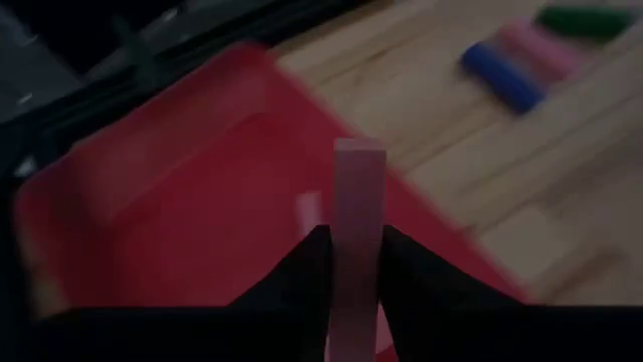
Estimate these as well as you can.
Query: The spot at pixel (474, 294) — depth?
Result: 0.062 m.
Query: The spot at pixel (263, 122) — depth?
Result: 0.293 m.
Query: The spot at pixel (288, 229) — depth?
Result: 0.251 m.
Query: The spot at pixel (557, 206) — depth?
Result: 0.254 m.
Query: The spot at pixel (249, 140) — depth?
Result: 0.285 m.
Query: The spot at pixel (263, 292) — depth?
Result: 0.063 m.
